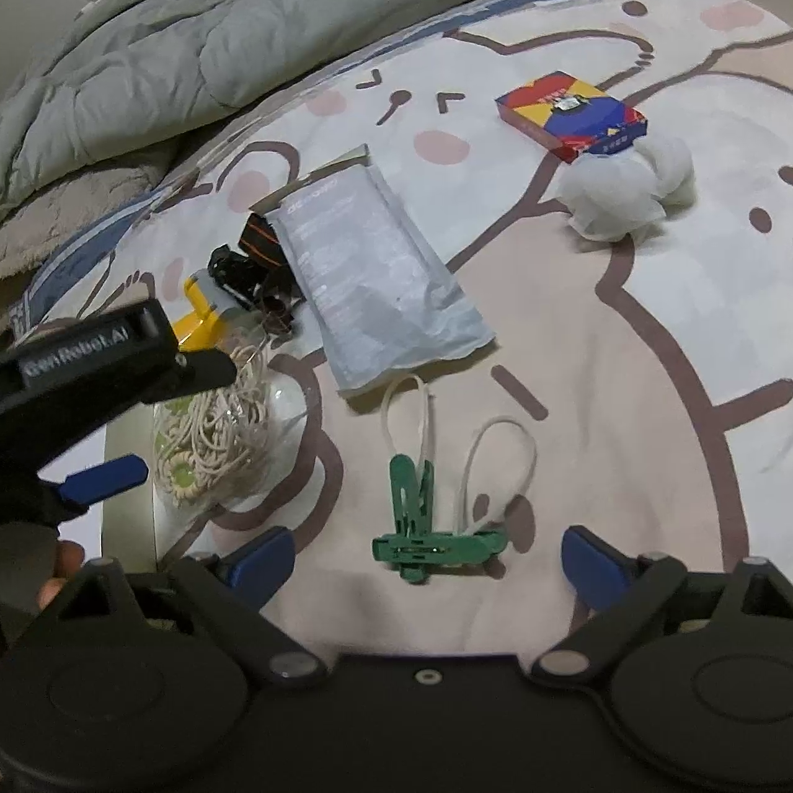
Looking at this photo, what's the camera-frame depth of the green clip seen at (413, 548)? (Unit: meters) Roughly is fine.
Approximately 0.18 meters.
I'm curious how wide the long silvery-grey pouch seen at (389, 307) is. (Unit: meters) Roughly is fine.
Probably around 0.07 meters.
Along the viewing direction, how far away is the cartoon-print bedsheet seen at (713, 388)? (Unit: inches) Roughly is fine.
I'd say 7 inches.
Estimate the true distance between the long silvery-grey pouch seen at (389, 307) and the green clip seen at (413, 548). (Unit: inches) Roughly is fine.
Best guess: 4 inches.
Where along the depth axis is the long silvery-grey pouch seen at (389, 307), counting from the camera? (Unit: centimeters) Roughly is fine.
Estimated at 22 centimeters.
